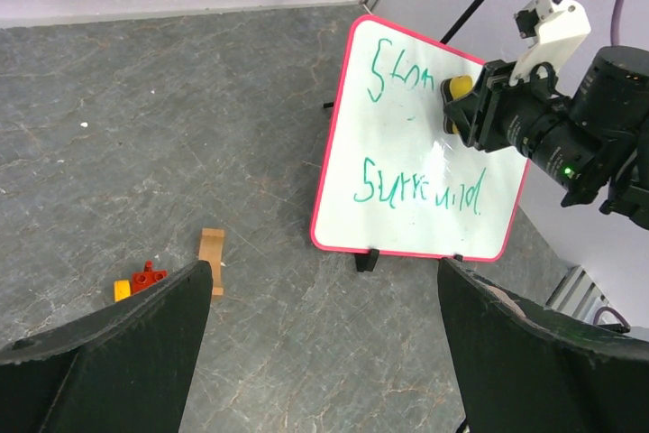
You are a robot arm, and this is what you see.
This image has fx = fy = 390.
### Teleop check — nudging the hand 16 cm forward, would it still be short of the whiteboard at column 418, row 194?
yes

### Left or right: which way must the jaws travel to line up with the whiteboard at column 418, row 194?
right

